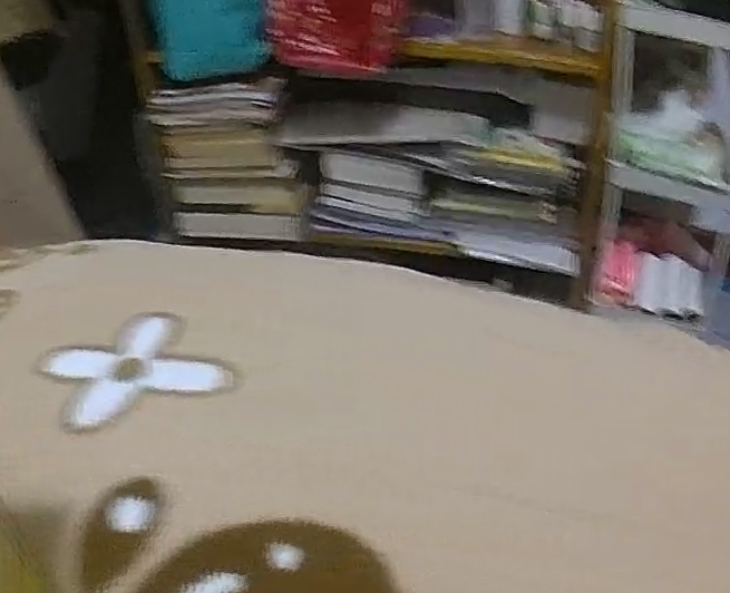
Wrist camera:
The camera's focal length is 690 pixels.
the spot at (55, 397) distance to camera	337 mm.
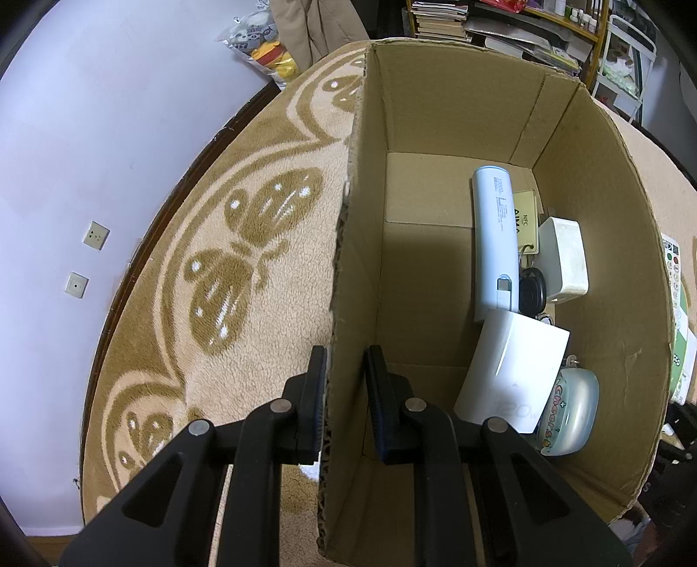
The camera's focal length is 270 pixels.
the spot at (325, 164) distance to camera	240 mm.
